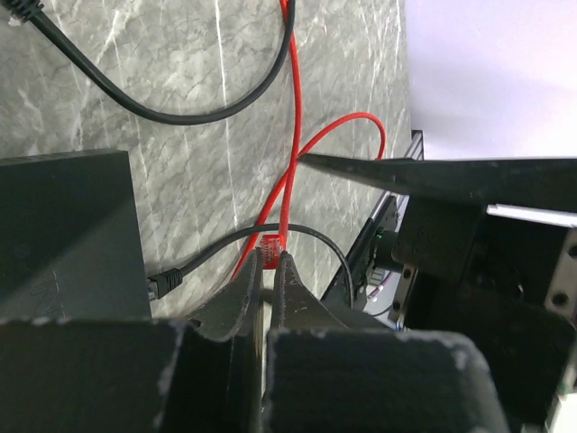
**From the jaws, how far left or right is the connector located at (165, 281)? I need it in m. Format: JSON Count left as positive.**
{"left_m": 0.071}

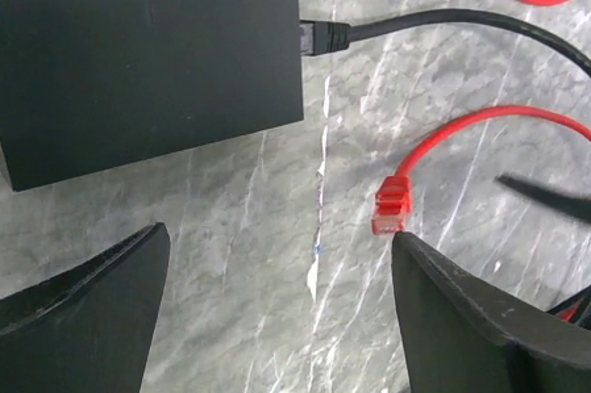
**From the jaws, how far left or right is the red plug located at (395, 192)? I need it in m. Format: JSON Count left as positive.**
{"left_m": -0.045}

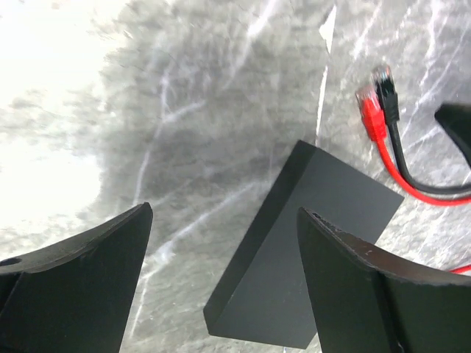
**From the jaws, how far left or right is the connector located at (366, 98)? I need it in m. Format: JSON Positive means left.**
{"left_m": -0.100}

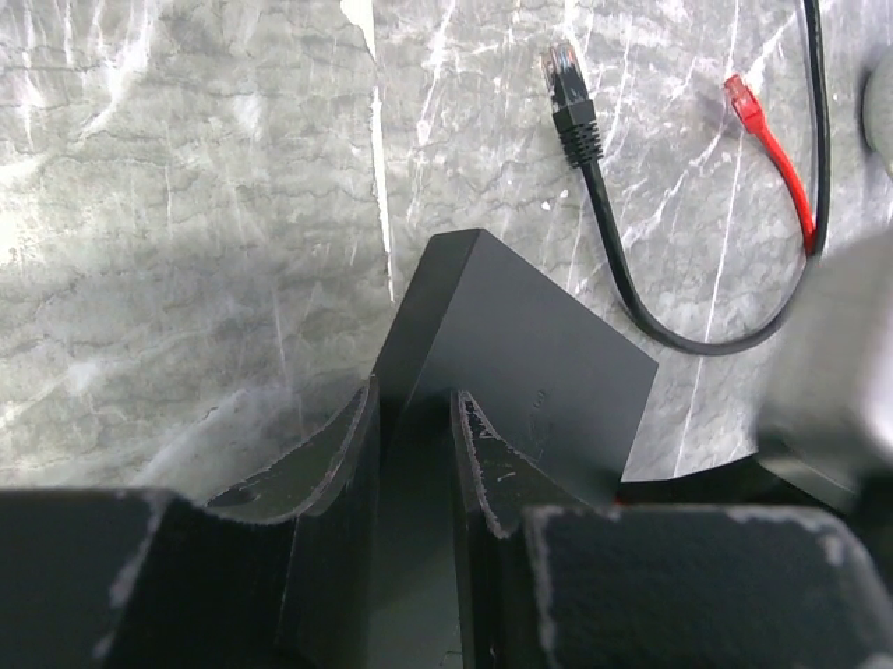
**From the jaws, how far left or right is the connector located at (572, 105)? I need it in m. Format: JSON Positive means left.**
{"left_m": -0.051}

